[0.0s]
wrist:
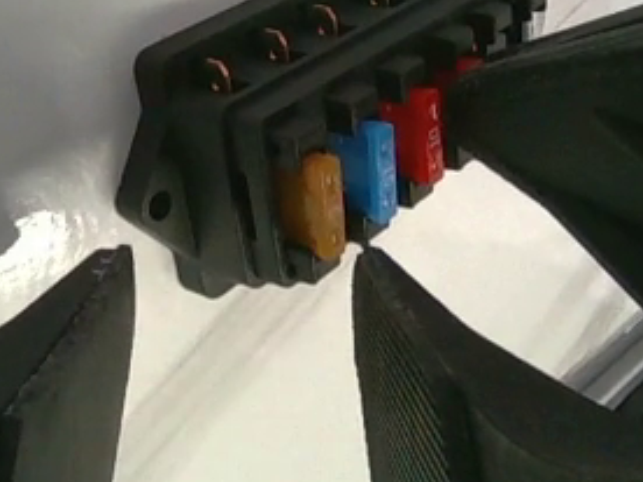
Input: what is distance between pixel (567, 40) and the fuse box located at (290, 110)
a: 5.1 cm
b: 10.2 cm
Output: a: 5.1 cm
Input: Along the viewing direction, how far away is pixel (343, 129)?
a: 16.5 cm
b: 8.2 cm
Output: a: 16.5 cm
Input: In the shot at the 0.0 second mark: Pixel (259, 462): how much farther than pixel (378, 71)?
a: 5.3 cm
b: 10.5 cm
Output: a: 5.3 cm
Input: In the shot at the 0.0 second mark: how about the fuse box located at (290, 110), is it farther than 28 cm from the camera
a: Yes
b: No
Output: b: No
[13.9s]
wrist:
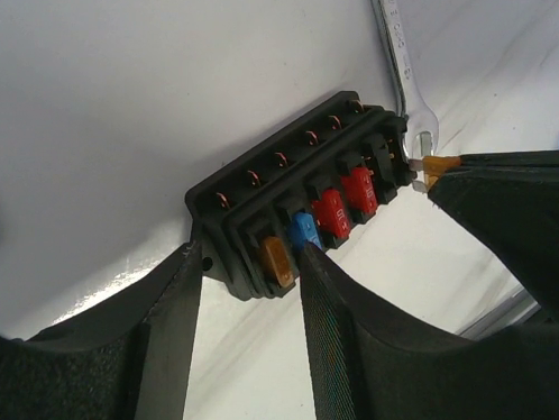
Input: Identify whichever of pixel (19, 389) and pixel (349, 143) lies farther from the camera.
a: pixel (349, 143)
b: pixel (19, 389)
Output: a: pixel (349, 143)
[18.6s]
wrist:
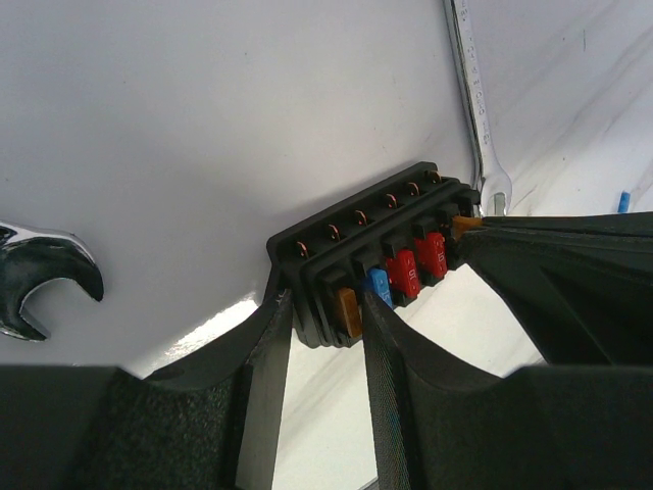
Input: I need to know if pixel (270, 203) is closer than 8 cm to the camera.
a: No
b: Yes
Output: a: No
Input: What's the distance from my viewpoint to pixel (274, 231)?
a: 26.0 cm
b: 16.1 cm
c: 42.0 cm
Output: b: 16.1 cm
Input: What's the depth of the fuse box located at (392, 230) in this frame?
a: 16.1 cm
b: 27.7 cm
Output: a: 16.1 cm
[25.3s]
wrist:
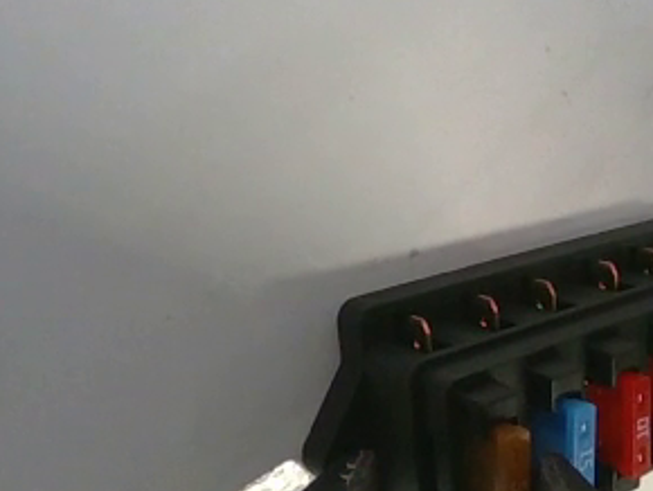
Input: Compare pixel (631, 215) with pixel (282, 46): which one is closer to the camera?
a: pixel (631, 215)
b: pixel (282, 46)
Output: b: pixel (282, 46)
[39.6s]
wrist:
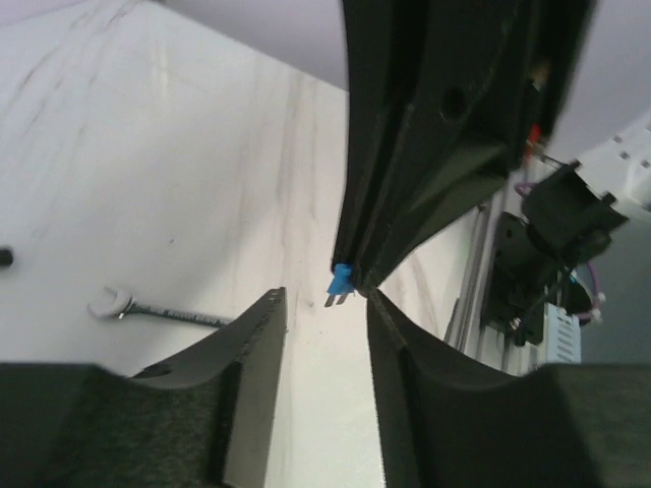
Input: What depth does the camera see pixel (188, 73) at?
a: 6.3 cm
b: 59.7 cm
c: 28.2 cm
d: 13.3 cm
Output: b: 59.7 cm
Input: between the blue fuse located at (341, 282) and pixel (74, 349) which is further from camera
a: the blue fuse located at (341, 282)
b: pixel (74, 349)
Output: b: pixel (74, 349)
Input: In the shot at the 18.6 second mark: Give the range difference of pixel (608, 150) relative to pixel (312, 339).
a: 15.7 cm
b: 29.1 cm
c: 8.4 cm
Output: a: 15.7 cm
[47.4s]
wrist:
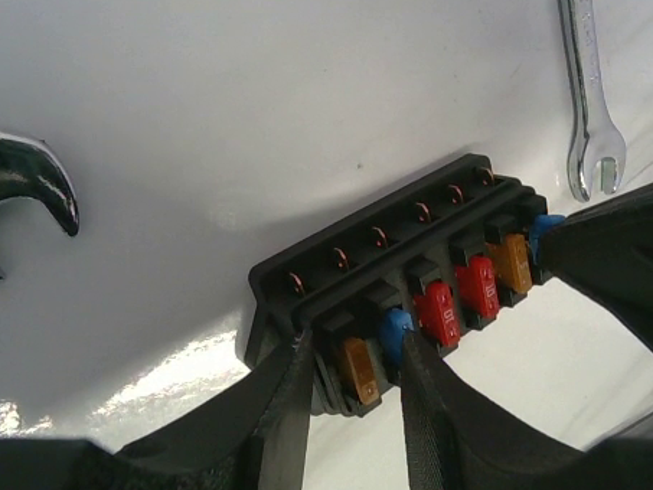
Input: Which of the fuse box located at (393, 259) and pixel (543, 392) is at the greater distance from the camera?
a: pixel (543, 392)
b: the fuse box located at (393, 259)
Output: a: pixel (543, 392)
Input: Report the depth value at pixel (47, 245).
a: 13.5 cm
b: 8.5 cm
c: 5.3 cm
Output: a: 13.5 cm
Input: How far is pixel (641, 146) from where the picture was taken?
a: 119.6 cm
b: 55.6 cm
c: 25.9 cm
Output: c: 25.9 cm
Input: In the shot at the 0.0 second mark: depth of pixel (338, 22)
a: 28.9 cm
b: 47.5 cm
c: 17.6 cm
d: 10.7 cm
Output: c: 17.6 cm
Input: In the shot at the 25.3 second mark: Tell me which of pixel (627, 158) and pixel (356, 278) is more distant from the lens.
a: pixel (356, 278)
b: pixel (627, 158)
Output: b: pixel (627, 158)
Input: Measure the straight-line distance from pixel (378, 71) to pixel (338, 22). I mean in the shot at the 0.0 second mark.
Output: 1.3 cm.
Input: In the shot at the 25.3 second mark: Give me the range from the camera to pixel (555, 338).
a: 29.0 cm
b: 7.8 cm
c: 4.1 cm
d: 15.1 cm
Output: d: 15.1 cm
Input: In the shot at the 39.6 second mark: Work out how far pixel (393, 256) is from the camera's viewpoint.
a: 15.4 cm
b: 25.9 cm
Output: a: 15.4 cm
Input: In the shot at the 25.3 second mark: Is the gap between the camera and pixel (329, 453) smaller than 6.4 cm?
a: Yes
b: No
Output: b: No
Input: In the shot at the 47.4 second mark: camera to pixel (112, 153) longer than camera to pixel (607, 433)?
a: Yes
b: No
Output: b: No
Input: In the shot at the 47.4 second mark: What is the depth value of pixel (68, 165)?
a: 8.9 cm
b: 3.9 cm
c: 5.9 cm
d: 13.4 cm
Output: d: 13.4 cm
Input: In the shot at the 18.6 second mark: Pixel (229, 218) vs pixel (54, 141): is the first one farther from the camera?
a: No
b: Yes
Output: b: Yes
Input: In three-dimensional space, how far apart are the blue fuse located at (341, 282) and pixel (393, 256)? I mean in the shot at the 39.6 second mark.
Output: 2.3 cm.
